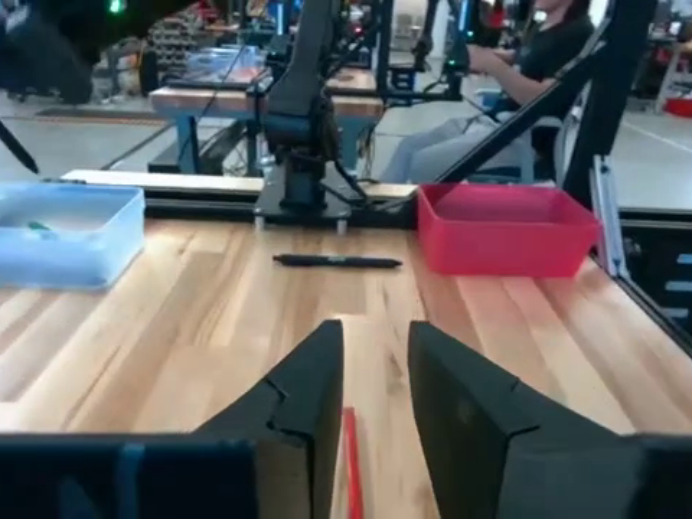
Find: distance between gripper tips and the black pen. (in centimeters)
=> 42.8 cm.
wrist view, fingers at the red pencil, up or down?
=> Down, toward the red pencil.
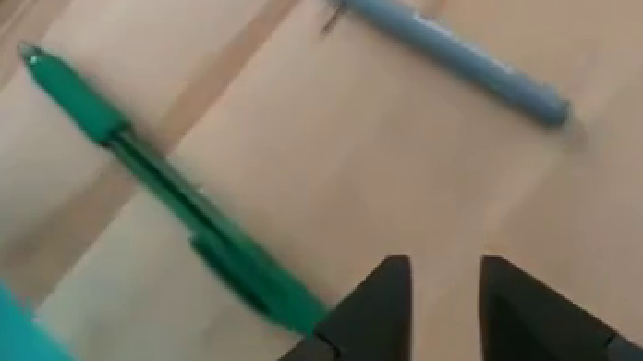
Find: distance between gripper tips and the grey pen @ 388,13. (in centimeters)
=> 9.7 cm.
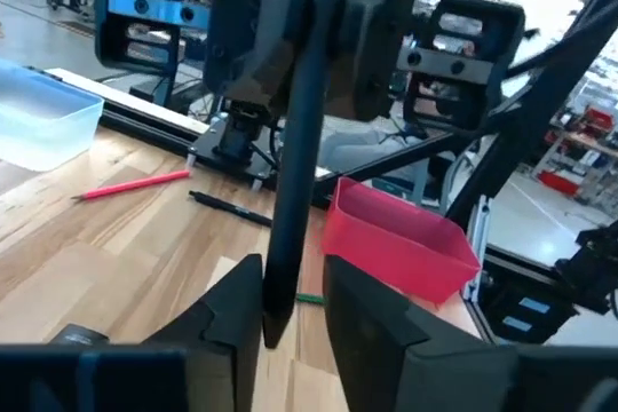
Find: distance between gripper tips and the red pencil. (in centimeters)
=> 40.3 cm.
